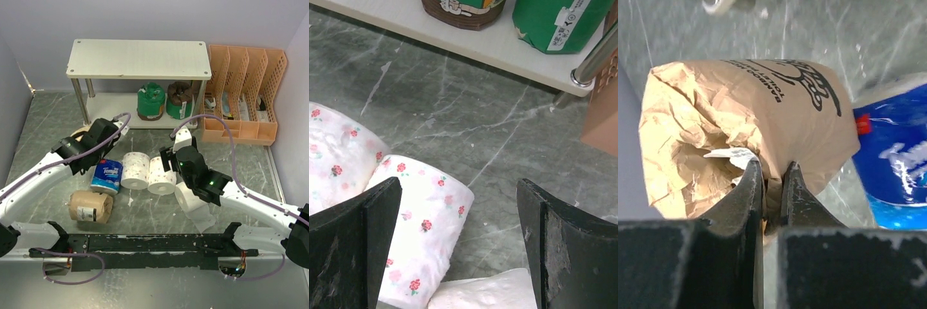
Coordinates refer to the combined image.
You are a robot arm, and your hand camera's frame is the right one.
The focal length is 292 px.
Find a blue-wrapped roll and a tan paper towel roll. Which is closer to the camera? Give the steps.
Blue-wrapped roll: pixel (926, 164), depth: about 20.5 cm
Tan paper towel roll: pixel (740, 111), depth: about 12.6 cm
Depths: 12.6 < 20.5
Closer: tan paper towel roll
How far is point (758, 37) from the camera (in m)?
0.387
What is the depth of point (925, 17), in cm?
28.1
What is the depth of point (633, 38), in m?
0.532
